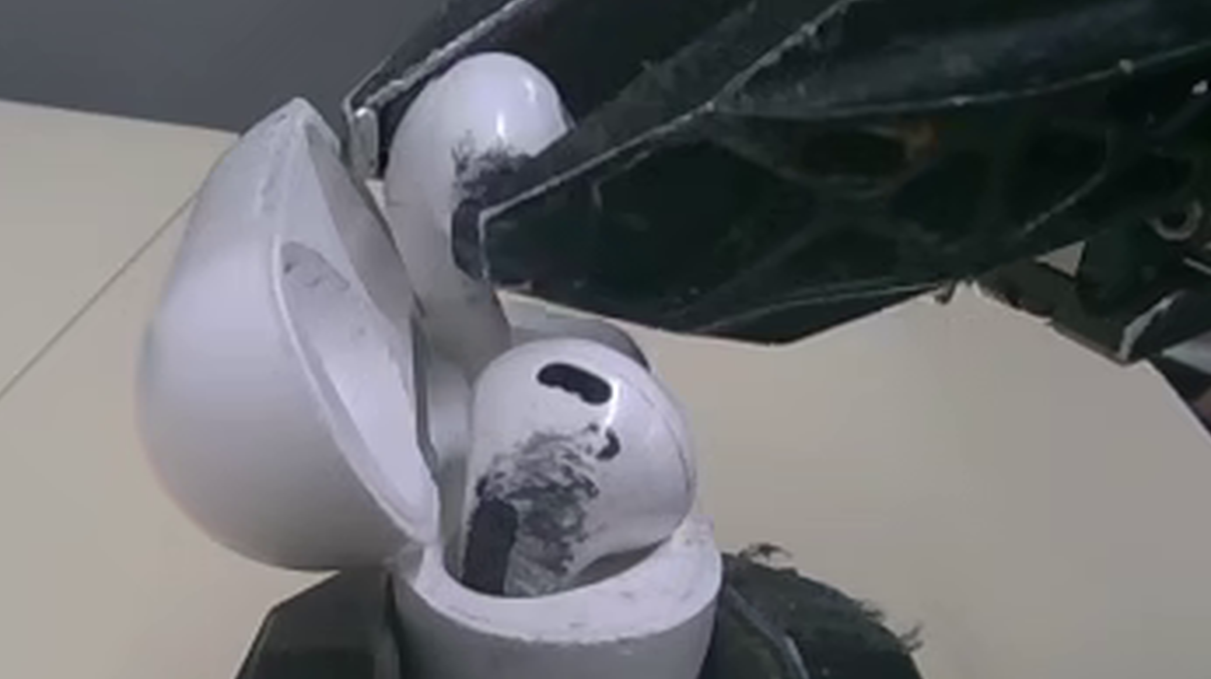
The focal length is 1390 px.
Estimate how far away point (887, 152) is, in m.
0.096
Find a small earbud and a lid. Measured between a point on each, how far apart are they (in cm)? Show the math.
Small earbud: at (579, 470), depth ≈ 8.2 cm
Lid: at (281, 348), depth ≈ 7.9 cm
Difference across the image ≈ 1.9 cm
Depth difference = 8.2 - 7.9 = 0.3 cm
Distance = sqrt(difference across the image^2 + depth difference^2) = sqrt(1.9^2 + 0.3^2) = 1.9 cm
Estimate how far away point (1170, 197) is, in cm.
11.8
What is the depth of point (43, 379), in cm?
41.2
